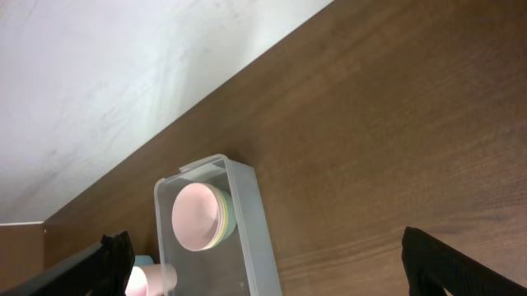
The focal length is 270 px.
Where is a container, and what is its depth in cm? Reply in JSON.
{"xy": [229, 270], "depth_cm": 51.0}
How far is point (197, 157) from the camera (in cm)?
60.5
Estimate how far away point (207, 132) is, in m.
0.600
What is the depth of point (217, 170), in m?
0.499
